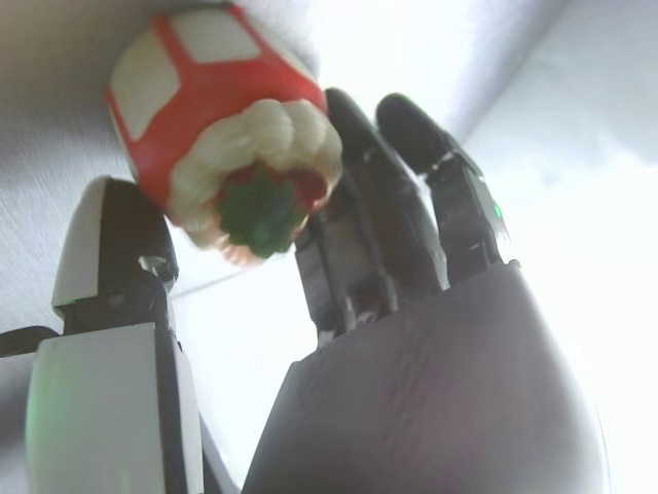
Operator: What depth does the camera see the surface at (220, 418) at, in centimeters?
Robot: about 19.9 centimeters
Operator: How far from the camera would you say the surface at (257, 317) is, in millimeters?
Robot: about 240 millimeters
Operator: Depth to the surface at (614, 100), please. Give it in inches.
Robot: about 7.8 inches
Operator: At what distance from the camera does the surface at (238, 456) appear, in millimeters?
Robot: about 191 millimeters
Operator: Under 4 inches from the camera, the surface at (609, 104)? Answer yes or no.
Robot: no
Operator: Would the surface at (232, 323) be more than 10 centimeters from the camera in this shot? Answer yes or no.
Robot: yes
